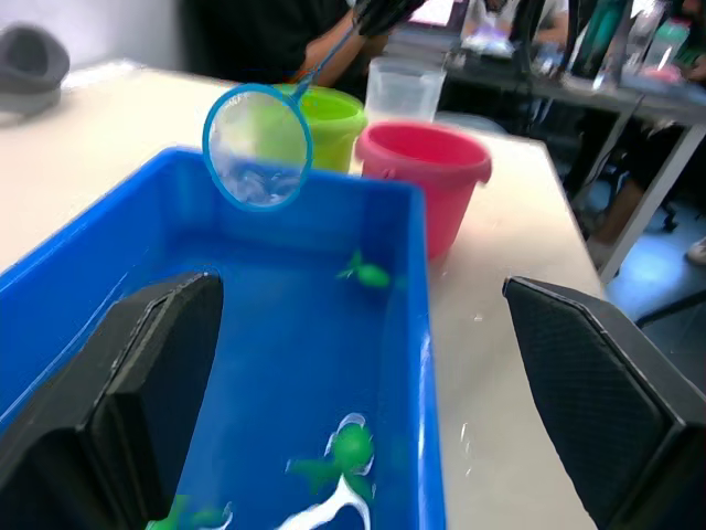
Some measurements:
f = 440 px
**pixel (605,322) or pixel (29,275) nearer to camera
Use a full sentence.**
Looking at pixel (605,322) and pixel (29,275), what sits nearer the lens is pixel (605,322).

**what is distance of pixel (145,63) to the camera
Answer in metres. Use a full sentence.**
Looking through the camera, pixel (145,63) is about 0.849 m away.

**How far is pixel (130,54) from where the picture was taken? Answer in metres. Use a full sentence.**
Along the camera's viewing axis, pixel (130,54) is 0.815 m out.

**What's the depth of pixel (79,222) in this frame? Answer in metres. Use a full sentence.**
Pixel (79,222) is at a depth of 0.226 m.

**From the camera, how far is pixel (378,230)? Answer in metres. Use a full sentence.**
Relative to the camera, pixel (378,230) sits at a depth of 0.311 m.

